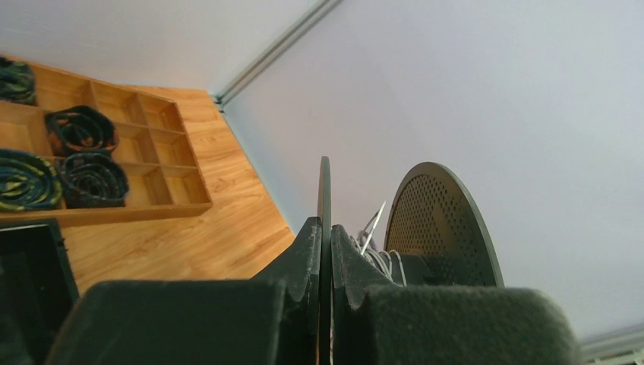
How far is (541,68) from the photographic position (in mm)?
684

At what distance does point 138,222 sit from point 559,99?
0.859 m

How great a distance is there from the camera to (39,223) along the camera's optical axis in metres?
0.377

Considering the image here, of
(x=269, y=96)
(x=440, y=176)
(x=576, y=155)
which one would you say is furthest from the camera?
(x=269, y=96)

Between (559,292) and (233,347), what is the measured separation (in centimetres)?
93.4

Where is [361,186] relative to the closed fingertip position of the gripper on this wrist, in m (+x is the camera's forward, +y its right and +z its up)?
(0.741, 0.093, 0.016)

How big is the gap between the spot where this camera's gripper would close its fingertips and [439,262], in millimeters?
62

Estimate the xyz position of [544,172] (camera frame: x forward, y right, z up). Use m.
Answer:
(0.718, 0.478, 0.030)

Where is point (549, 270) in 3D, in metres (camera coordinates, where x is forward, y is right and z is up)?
(0.751, 0.513, -0.196)

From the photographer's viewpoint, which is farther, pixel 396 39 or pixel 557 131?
pixel 396 39

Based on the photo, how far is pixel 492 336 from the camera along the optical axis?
31mm

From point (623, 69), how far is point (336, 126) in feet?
2.010

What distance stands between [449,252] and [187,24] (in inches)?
27.07

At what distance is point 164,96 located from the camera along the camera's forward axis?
77.2 cm

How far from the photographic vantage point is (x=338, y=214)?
0.933 metres

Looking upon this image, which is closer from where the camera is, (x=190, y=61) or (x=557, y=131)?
(x=557, y=131)

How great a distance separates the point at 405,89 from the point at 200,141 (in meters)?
0.516

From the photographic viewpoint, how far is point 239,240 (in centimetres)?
73.8

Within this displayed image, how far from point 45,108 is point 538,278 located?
3.415ft

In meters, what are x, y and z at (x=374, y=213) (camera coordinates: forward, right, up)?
(0.891, 0.127, -0.075)

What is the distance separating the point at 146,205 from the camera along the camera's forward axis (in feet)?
1.924

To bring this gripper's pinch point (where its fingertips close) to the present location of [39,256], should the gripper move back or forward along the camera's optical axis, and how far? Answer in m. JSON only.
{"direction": "forward", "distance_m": 0.248}

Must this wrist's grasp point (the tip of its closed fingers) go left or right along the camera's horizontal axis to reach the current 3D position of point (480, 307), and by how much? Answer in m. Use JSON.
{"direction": "right", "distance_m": 0.016}

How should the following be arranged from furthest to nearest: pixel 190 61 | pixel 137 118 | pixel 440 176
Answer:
pixel 190 61 → pixel 137 118 → pixel 440 176

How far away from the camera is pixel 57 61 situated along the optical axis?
1.816 ft

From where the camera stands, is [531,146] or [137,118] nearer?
[137,118]

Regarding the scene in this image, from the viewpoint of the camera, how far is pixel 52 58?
539 mm
